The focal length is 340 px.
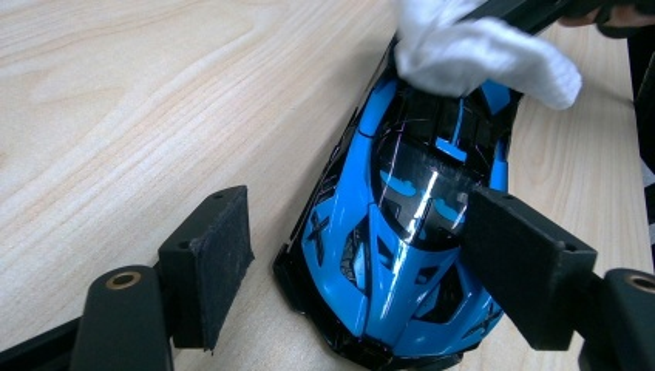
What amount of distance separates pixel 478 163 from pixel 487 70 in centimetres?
3.1

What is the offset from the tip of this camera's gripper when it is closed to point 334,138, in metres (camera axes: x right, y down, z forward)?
(-0.007, -0.028, 0.030)

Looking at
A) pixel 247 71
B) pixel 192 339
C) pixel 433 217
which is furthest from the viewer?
pixel 247 71

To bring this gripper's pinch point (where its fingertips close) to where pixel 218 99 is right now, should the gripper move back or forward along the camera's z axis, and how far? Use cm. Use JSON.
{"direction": "forward", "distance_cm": 2.3}

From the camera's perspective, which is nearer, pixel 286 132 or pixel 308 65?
pixel 286 132

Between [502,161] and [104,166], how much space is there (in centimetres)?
13.1

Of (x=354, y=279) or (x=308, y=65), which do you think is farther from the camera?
(x=308, y=65)

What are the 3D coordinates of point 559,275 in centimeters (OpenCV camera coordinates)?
(4.4, 1.7, 6.2)

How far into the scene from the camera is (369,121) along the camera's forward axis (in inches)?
4.56

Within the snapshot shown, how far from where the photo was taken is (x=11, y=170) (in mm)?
99

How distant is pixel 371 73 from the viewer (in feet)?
0.575

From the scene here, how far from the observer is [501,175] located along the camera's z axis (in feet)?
0.355

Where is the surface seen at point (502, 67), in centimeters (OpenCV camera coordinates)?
(5.6, -3.8, 10.6)

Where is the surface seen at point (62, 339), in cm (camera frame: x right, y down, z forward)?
(-4.4, 2.5, 5.5)

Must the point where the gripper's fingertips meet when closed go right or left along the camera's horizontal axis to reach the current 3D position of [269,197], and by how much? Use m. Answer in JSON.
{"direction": "left", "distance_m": 0.030}

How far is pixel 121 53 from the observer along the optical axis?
134 mm

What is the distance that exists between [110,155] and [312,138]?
0.073 meters

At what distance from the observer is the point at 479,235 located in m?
0.084

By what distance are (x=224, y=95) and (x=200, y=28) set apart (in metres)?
0.042

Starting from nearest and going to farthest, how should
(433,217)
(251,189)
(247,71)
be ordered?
1. (433,217)
2. (251,189)
3. (247,71)

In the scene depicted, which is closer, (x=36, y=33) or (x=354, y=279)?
(x=354, y=279)

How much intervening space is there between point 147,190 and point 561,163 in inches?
8.02

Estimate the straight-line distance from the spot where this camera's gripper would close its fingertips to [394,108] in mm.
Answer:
38

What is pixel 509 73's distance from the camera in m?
0.107

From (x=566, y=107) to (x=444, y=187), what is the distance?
0.061 metres

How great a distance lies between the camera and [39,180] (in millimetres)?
100

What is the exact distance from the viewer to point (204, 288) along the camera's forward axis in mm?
63
